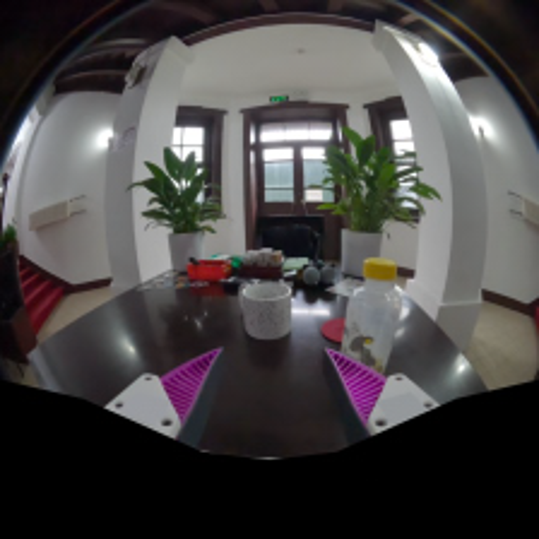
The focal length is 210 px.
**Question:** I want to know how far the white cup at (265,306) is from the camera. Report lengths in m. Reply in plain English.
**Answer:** The distance from the camera to the white cup at (265,306) is 0.342 meters.

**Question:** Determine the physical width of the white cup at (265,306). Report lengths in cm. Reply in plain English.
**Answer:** A grasp on the white cup at (265,306) requires a jaw opening of about 7.8 centimeters.

